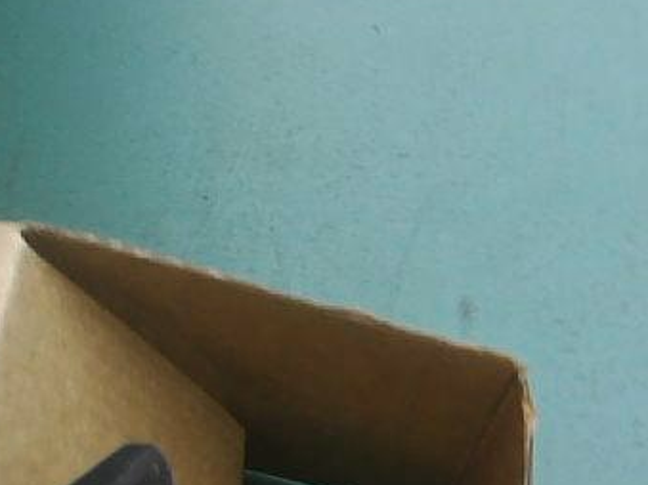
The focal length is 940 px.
**Give me the direct distance from the spot at [423, 228] to the spot at [524, 180].
[A] 52 millimetres
[B] 33 millimetres**
A

**Find the depth of the spot at [281, 54].
[A] 857 millimetres
[B] 223 millimetres
[C] 437 millimetres**
C

**Can you tell how far the spot at [29, 69] is from the camera?
[A] 432 millimetres
[B] 899 millimetres**
A

